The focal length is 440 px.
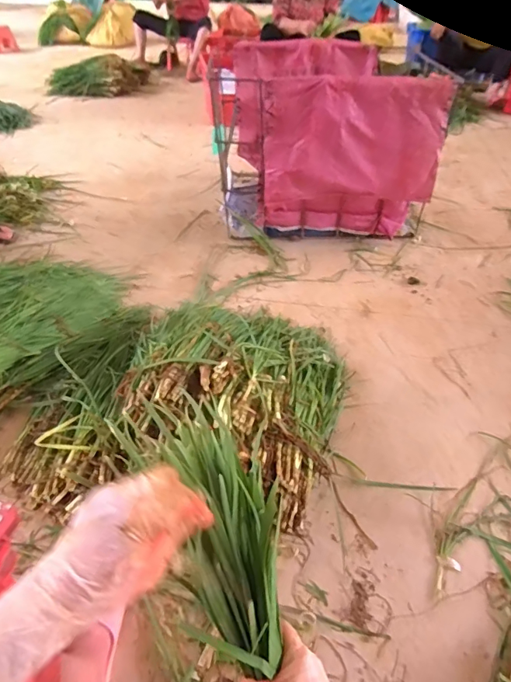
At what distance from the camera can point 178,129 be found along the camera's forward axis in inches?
101.49

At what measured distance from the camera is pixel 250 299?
55.36 inches

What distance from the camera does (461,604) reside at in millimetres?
778

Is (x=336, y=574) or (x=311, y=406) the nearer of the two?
(x=336, y=574)

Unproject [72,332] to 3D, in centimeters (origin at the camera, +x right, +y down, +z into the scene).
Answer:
(-48.8, -2.4, 117.6)

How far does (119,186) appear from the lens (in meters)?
2.00

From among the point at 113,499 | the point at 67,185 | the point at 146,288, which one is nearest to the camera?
the point at 113,499

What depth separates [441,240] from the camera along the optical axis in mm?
1712

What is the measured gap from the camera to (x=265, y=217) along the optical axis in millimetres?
1613

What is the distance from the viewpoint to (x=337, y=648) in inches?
28.62

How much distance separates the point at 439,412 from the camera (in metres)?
1.08

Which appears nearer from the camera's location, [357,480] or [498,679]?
[498,679]

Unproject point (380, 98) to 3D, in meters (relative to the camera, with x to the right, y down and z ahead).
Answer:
(0.381, -0.742, 1.349)

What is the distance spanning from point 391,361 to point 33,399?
0.93m

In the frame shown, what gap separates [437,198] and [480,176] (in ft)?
1.35

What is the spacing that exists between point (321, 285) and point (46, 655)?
1291 mm

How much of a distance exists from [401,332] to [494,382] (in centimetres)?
28.0

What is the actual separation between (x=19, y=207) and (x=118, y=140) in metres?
0.89

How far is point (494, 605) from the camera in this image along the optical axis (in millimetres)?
779

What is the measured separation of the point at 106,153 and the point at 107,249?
939 mm

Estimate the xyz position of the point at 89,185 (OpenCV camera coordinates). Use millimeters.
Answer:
(-755, -709, 2009)

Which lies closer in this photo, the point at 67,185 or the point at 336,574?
the point at 336,574

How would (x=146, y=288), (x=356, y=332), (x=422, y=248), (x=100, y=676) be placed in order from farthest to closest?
(x=422, y=248)
(x=146, y=288)
(x=356, y=332)
(x=100, y=676)
